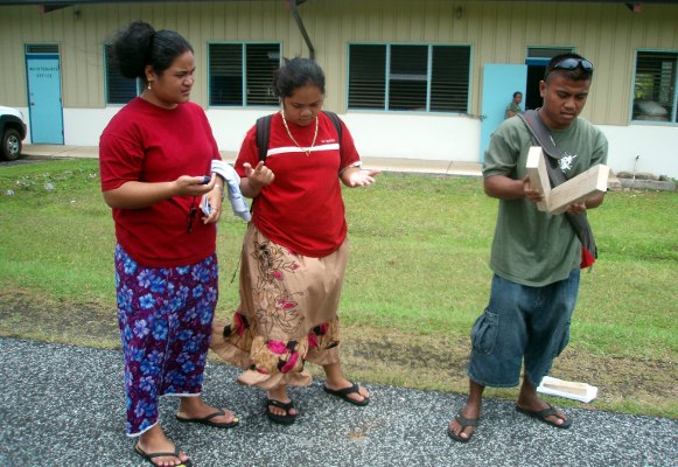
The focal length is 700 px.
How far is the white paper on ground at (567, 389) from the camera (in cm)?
370.9
